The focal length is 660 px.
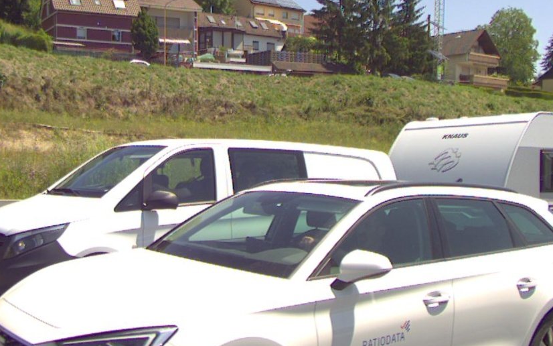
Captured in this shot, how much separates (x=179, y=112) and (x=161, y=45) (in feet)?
62.2

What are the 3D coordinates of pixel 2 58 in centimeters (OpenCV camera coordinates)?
(-1803, -727, 4116)

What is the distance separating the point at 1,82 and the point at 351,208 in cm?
3889

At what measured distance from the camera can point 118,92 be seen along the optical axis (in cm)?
4508

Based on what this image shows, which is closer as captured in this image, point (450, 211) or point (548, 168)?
point (450, 211)

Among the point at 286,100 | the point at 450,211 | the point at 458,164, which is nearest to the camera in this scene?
the point at 450,211

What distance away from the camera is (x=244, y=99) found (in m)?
51.3

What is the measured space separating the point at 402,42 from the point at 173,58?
29503 mm

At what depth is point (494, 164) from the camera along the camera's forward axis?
1101 centimetres

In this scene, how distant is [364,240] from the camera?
223 inches

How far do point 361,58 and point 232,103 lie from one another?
36050 millimetres

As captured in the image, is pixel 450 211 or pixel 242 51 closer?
pixel 450 211

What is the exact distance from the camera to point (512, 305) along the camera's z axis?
14.6 feet

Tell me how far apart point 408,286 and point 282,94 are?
51.0 m

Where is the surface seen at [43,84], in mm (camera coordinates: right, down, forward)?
(-15210, -5571, 41325)

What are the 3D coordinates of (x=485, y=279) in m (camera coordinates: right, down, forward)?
(1.25, 0.63, 4.34)

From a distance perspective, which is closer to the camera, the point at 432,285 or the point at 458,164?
the point at 432,285

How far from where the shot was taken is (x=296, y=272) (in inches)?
148

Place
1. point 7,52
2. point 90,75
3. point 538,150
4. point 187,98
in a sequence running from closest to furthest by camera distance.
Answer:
point 538,150, point 7,52, point 90,75, point 187,98

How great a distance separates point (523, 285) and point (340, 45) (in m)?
78.8

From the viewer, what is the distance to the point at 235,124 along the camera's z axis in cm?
4687

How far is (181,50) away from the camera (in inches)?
2946

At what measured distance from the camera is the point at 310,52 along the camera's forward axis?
78.6m
